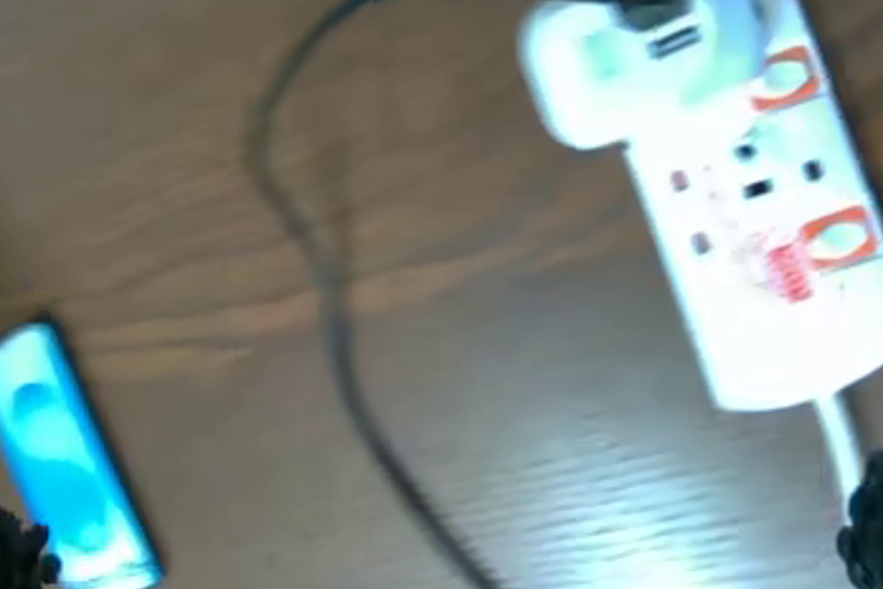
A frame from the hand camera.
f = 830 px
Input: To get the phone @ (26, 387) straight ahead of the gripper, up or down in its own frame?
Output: down
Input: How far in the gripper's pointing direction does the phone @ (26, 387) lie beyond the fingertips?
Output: 31.2 cm
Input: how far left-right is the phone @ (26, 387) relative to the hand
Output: 21.5 cm to the left
